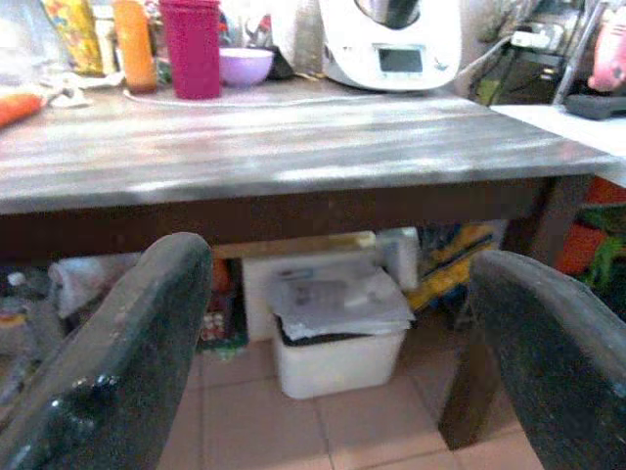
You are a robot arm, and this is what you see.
**Question:** What's the camera depth reading for the point at (82, 103) in mm? A rough figure will do.
**Answer:** about 631 millimeters

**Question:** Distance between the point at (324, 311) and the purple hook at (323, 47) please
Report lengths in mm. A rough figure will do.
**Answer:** not found

**Question:** Range to the point at (431, 58) in mm? A rough figure will do.
**Answer:** about 803 millimeters

